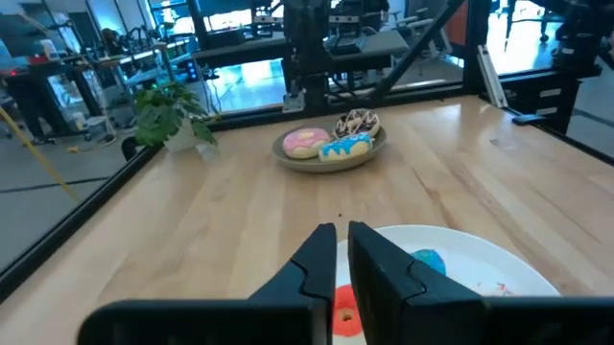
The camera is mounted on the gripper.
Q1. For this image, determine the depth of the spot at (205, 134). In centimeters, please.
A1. 60.2cm.

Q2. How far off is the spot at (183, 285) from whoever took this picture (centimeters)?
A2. 30.9cm.

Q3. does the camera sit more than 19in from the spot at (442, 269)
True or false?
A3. False.

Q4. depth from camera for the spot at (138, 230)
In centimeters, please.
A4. 40.8cm.

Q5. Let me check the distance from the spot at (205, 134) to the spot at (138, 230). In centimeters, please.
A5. 24.8cm.

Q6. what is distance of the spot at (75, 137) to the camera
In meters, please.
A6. 3.704m.

